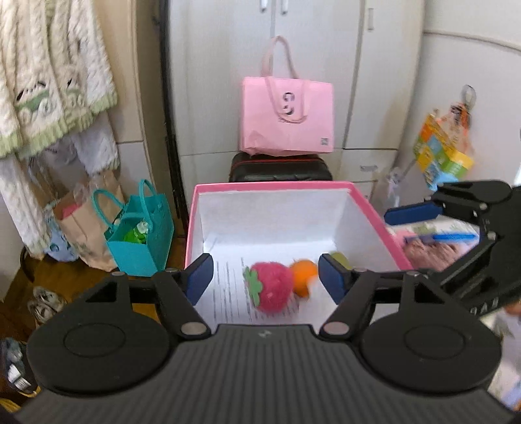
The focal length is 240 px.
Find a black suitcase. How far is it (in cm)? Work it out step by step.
Location: (248, 168)
Opposite edges: (231, 167), (326, 165)
Apparent span = sqrt((326 - 231)^2 + (167 - 165)^2) = 95 px
Physical span: about 34.1 cm
Distance = focal length * physical span / apparent span = 240 * 34.1 / 95 = 86.1 cm
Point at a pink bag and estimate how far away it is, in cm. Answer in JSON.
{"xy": [286, 115], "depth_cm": 76.9}
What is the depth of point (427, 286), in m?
0.07
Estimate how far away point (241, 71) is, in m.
0.76
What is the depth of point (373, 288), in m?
0.08
